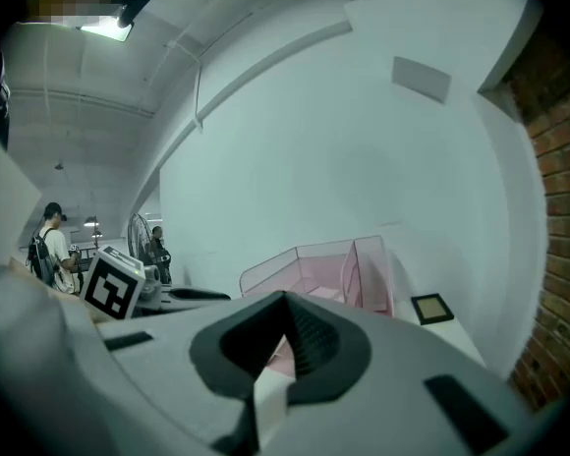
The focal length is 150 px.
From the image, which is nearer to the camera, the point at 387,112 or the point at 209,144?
the point at 387,112

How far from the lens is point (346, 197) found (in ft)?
1.698

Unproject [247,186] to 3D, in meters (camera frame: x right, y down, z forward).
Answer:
(-0.199, -0.217, 0.744)

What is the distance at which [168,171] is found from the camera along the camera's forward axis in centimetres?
128.6

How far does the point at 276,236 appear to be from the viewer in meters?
0.683

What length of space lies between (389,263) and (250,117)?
0.981m

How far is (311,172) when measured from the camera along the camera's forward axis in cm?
57.4

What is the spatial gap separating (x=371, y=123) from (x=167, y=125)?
6.940 ft

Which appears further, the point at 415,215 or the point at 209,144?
the point at 209,144

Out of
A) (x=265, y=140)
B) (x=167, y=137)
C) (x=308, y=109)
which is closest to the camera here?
(x=308, y=109)

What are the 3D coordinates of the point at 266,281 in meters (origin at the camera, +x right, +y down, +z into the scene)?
(-0.050, 0.146, 0.393)

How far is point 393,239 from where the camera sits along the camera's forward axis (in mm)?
450

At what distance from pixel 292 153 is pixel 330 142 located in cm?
17.2

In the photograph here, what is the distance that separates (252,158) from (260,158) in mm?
61

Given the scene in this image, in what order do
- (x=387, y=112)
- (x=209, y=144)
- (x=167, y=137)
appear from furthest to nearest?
1. (x=167, y=137)
2. (x=209, y=144)
3. (x=387, y=112)

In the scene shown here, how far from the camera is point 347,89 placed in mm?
451

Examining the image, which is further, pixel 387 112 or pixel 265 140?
pixel 265 140

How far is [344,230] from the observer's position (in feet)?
1.750

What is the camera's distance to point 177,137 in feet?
3.452

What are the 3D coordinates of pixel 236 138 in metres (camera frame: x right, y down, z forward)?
(-0.288, -0.523, 0.763)

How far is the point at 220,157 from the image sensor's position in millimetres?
837

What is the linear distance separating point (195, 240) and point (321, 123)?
1.130 m

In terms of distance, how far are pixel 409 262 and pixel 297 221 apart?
0.463m
